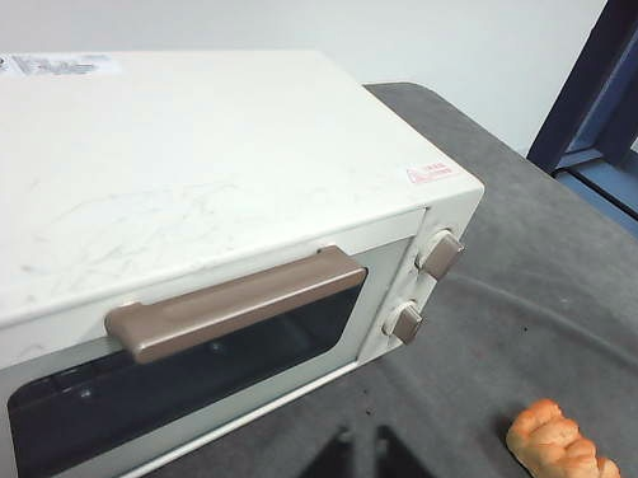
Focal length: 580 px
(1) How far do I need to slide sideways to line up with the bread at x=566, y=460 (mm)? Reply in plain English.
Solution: That's 164mm to the right.
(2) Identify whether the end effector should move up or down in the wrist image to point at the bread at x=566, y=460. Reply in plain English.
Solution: Down, as the camera sees it.
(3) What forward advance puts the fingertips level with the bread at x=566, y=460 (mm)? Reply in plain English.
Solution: I'd say 297mm.
